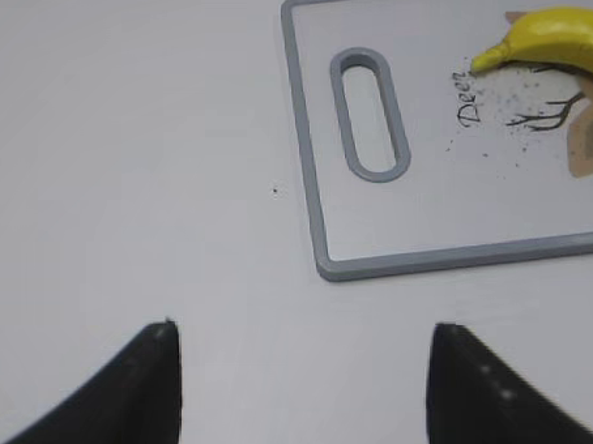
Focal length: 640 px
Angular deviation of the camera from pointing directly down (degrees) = 30
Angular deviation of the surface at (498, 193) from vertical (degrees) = 90
